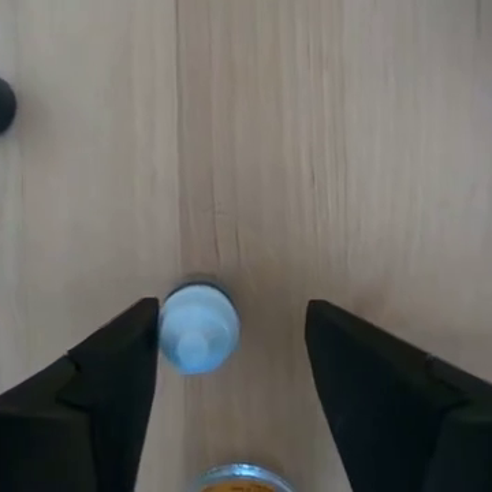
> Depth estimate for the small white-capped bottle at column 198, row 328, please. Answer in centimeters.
It's roughly 9.0cm from the lens.
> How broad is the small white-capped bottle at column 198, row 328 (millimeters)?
Roughly 18mm.
